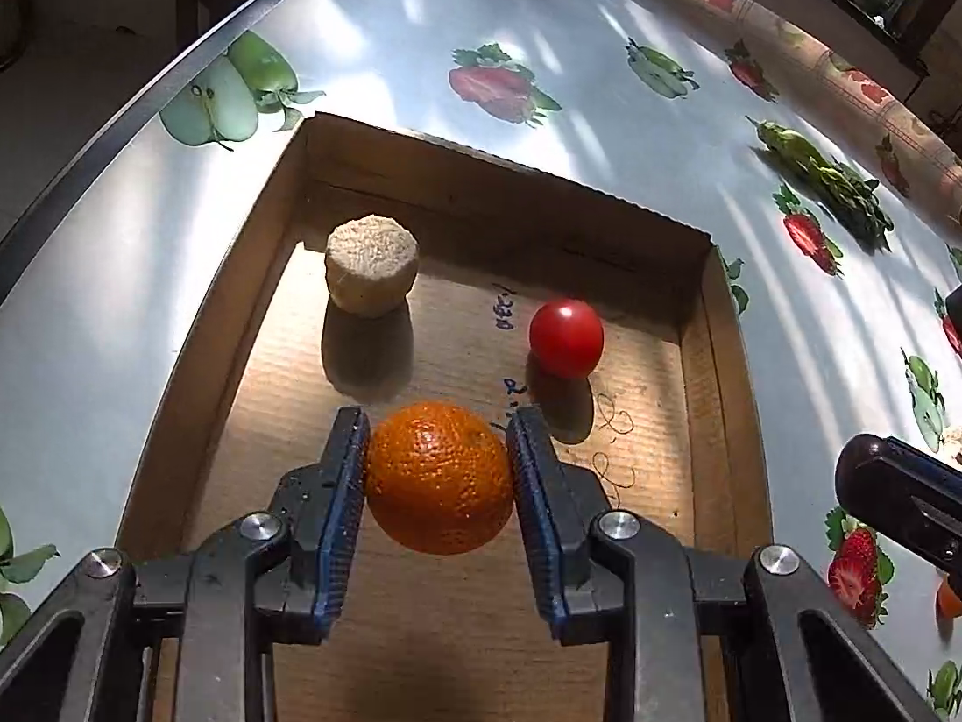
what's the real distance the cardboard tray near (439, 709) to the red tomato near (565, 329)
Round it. 0.14 m
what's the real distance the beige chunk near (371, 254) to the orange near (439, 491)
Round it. 0.10 m
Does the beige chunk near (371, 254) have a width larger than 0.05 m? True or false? false
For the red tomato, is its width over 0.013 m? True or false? true
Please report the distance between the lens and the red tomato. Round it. 0.19 m
